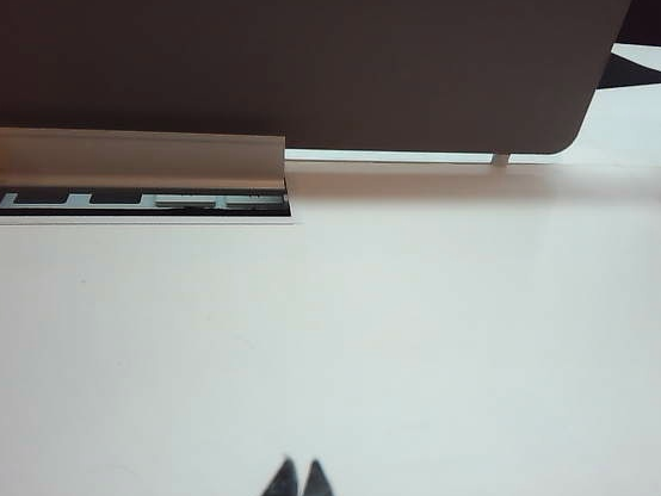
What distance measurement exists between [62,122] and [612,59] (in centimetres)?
124.1

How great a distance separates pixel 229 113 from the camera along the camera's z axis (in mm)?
663

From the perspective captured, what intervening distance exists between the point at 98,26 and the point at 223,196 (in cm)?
21.4

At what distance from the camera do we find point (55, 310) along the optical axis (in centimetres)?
47.3

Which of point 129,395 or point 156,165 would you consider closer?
point 129,395

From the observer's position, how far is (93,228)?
22.65 inches

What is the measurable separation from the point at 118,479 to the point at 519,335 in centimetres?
34.8

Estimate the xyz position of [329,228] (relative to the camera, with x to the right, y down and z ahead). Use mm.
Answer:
(-1, -22, 612)

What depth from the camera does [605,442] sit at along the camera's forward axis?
15.82 inches

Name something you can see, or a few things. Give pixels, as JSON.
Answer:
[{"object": "cable tray", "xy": [129, 169]}]

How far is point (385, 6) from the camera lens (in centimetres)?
61.2

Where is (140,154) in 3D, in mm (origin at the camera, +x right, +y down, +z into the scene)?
(-222, -109, 649)

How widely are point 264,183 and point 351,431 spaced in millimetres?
372

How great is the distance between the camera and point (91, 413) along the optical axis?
15.44 inches

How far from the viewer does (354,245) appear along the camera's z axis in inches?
23.19

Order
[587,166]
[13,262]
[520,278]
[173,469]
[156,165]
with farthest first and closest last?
[587,166] → [156,165] → [520,278] → [13,262] → [173,469]

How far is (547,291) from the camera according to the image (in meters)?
0.548

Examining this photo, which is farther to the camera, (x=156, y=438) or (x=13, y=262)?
(x=13, y=262)
